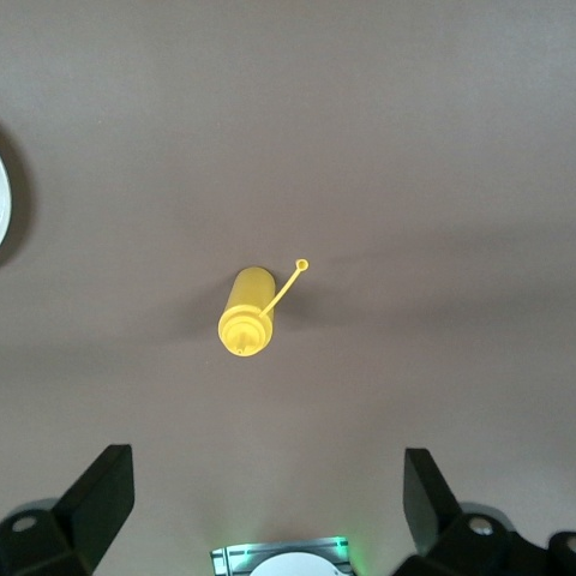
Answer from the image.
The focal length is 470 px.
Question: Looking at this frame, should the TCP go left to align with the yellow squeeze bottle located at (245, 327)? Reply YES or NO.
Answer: YES

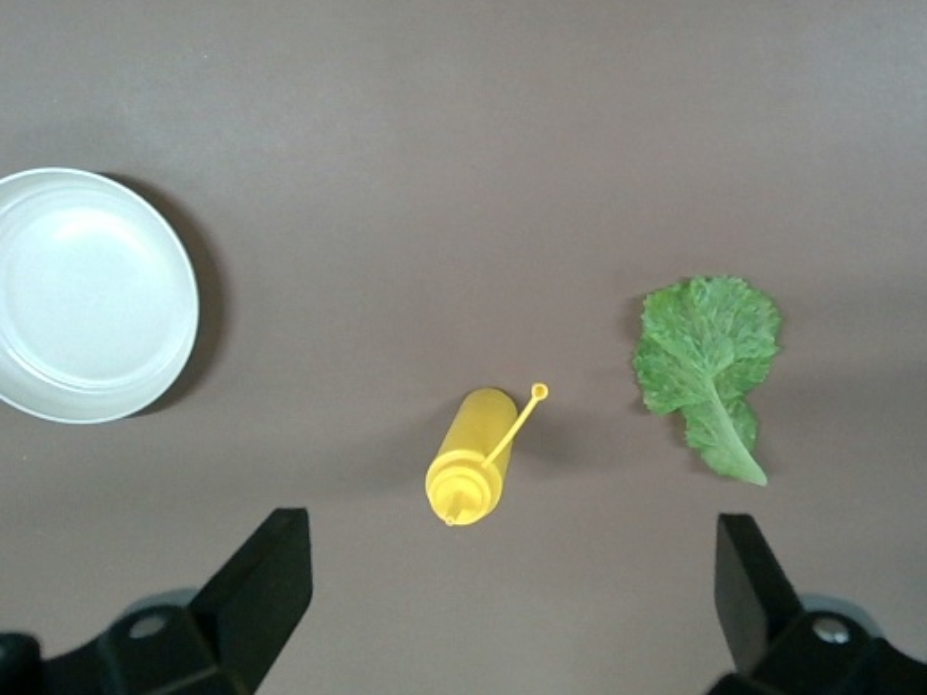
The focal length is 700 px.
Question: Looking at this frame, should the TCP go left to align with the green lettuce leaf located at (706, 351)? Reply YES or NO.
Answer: NO

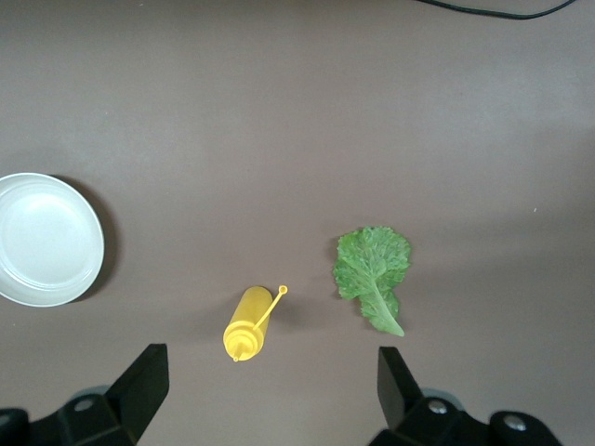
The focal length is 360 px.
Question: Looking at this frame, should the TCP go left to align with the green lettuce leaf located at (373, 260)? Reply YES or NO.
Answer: NO

